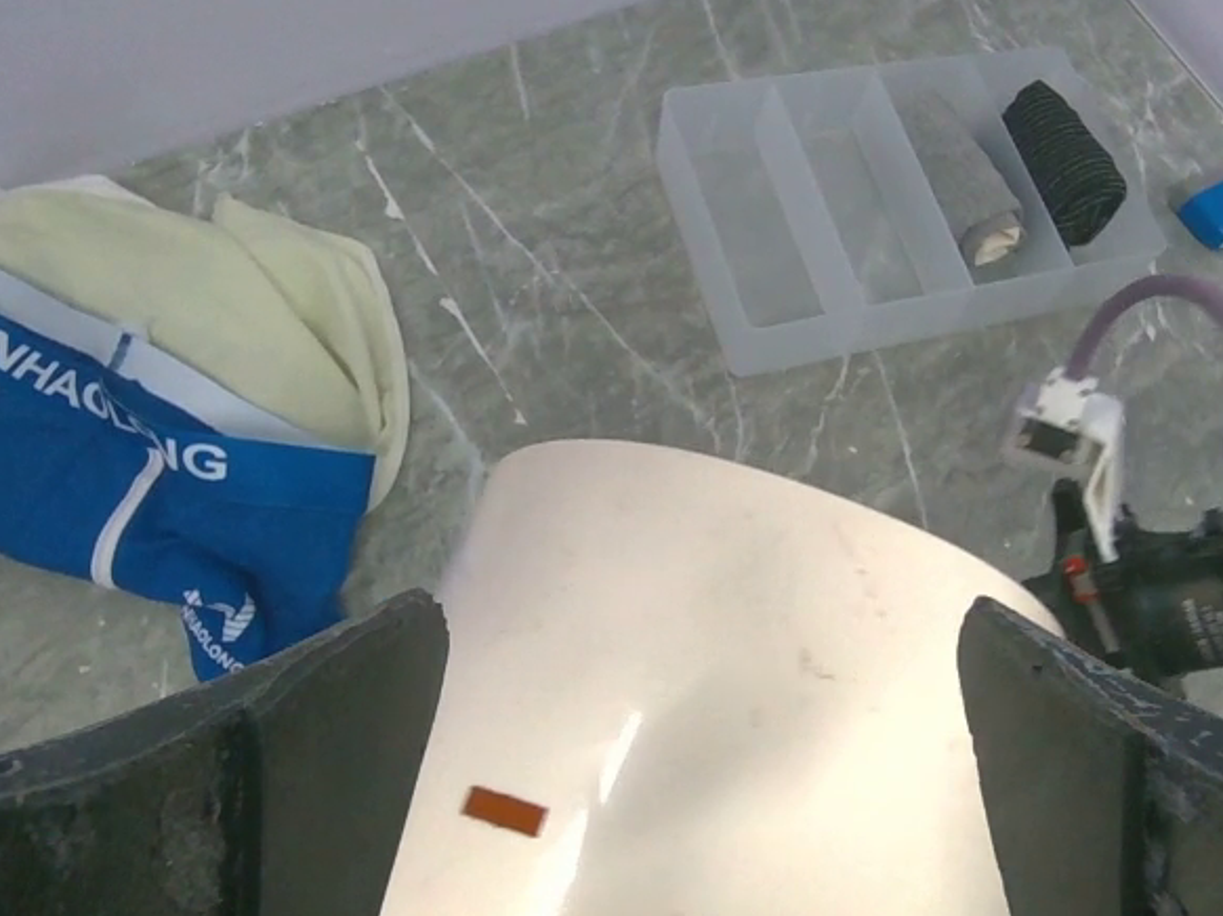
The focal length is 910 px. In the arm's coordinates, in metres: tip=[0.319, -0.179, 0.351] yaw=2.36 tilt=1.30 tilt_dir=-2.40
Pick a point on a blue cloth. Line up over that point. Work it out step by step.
Blue cloth: at (70, 465)
Spot straight below the gripper: (646, 702)
Offset right in the image ≈ -0.265 m
Offset up in the image ≈ 0.142 m
Image right, in the arm's axes = (cos(yaw), sin(yaw)) = (cos(2.36), sin(2.36)) = (-0.710, 0.704)
Image up, in the arm's axes = (-sin(yaw), cos(yaw)) = (-0.704, -0.710)
Move = offset right · image right + offset up · image up = -0.265 · (-0.710, 0.704) + 0.142 · (-0.704, -0.710) = (0.088, -0.287) m
Target = tip + move = (0.319, -0.179) + (0.088, -0.287) = (0.407, -0.466) m
Length of the move = √(0.088² + (-0.287)²) = 0.300 m
Already lined up (within 0.02 m)? 0.300 ≥ 0.02, so no
